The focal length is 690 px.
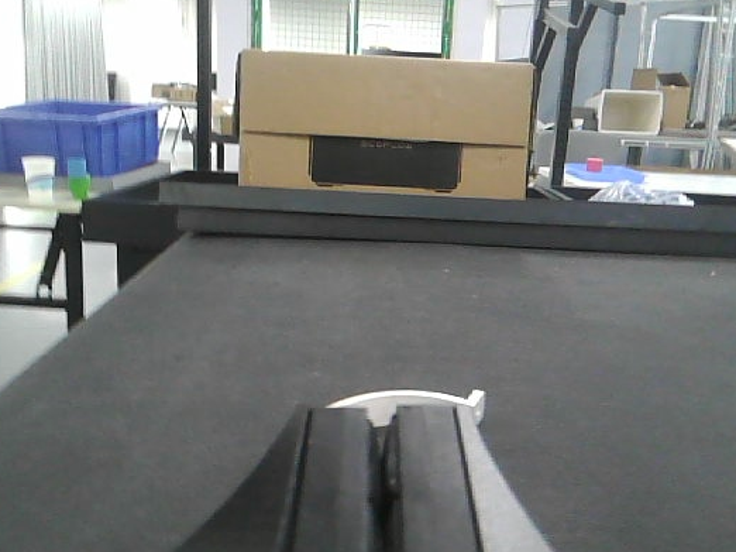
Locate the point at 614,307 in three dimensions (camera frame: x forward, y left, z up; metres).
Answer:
(0.841, -0.293, -0.037)

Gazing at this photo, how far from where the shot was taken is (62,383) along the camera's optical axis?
0.57 metres

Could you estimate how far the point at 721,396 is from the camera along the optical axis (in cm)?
60.5

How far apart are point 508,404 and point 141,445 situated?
10.97 inches

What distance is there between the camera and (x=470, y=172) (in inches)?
43.95

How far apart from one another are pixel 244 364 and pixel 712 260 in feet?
2.62

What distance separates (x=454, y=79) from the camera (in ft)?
3.55

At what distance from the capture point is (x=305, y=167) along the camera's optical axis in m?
1.11

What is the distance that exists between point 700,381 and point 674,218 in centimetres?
53.9

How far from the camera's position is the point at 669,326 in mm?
780

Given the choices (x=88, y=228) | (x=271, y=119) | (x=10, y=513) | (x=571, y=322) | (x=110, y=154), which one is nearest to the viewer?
(x=10, y=513)

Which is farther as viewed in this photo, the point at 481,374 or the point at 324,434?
the point at 481,374

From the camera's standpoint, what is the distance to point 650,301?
86.9cm

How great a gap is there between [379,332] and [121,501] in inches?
13.54

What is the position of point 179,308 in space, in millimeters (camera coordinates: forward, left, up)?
(767, 206, -35)

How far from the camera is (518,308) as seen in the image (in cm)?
81.5

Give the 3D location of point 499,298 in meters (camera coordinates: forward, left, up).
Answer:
(0.849, -0.159, -0.027)

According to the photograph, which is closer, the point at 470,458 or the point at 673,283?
the point at 470,458

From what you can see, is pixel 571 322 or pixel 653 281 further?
pixel 653 281

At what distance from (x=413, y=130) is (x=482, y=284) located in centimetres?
32.0

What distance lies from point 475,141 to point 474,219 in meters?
0.12

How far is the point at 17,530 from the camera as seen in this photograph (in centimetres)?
38.6

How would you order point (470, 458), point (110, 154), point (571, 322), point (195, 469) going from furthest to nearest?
point (110, 154) → point (571, 322) → point (195, 469) → point (470, 458)
